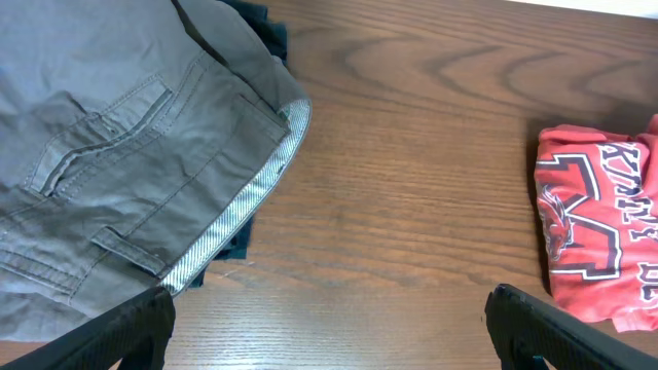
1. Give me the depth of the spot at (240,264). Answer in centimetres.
33.6 cm
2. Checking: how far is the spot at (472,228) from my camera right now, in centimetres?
37.8 cm
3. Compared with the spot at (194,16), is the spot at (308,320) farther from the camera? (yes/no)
yes
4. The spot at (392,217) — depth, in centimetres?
36.6 cm
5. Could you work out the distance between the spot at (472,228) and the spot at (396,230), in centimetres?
9.0 cm
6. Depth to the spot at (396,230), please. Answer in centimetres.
36.4 cm
